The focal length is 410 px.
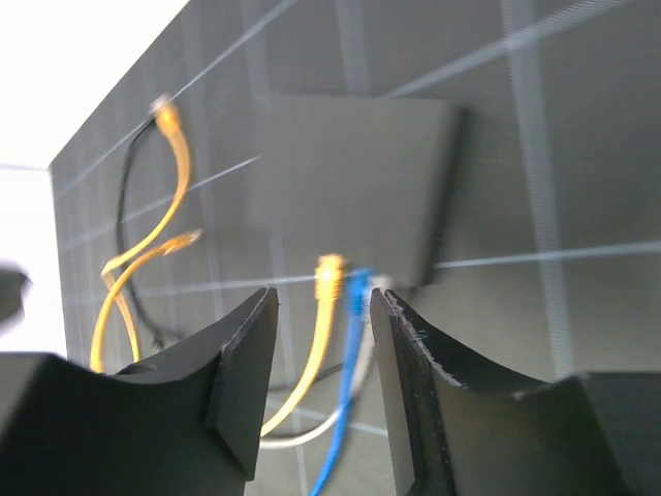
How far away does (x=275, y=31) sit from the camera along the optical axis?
32.7cm

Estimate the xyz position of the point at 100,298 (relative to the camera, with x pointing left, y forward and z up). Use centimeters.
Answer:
(38.4, 66.7, -8.4)

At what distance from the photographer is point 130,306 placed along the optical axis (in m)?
0.58

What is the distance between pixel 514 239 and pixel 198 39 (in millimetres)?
371

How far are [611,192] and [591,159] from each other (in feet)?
0.06

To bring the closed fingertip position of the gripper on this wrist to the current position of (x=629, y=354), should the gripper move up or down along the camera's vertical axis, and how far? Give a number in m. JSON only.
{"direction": "down", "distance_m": 0.029}

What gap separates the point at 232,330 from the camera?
0.10m

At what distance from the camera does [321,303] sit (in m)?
0.29

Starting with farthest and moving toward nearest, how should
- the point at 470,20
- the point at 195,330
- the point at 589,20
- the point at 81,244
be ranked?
1. the point at 81,244
2. the point at 195,330
3. the point at 470,20
4. the point at 589,20

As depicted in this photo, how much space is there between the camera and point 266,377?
0.408 ft

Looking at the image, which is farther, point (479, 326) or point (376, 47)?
point (376, 47)

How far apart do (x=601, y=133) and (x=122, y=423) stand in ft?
0.69

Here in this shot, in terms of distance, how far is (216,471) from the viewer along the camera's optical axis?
7.5cm

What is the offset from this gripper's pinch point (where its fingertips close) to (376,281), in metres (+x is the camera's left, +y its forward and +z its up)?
(-0.031, 0.104, -0.003)

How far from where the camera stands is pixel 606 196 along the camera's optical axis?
7.05 inches

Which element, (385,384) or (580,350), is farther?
(580,350)

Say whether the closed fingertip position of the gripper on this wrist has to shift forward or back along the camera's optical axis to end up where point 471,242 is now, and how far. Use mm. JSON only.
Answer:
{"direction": "forward", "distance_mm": 74}

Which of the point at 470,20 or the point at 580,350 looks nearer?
the point at 580,350

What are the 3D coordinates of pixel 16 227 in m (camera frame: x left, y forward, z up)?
(0.675, 0.855, 0.042)

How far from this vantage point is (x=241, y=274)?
380mm

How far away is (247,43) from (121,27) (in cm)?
22.9

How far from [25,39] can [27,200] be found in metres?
0.51

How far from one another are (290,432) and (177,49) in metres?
0.41

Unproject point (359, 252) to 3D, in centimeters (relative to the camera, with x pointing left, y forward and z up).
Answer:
(-1.7, 24.8, -0.3)

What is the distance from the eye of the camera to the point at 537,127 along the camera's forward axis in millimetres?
197

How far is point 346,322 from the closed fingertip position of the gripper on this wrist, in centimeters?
14.7

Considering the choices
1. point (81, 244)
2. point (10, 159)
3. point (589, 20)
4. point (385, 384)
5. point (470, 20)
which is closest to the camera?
point (385, 384)
